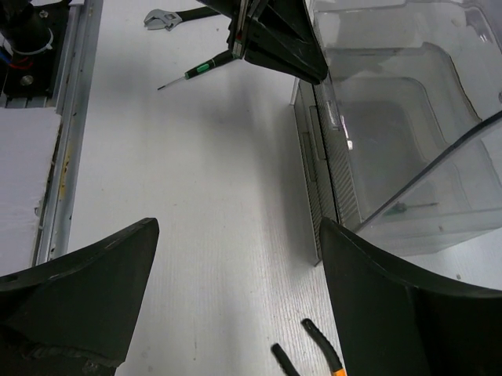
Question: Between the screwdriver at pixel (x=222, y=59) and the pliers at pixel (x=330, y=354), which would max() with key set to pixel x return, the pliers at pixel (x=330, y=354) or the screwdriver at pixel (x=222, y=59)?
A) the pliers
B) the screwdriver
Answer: A)

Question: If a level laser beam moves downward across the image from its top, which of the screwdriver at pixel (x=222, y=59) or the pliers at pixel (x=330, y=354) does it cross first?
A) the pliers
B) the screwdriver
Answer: B)

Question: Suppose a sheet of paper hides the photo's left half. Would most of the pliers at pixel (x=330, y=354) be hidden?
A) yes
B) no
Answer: B)

